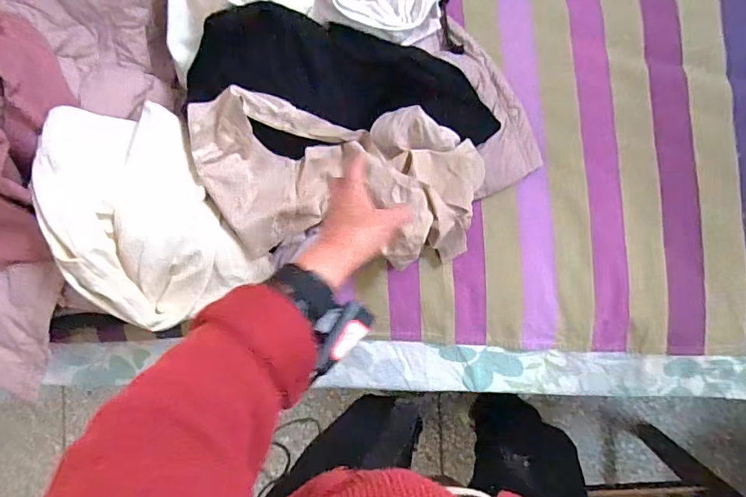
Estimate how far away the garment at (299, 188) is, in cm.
59.1
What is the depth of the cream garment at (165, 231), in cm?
58.4
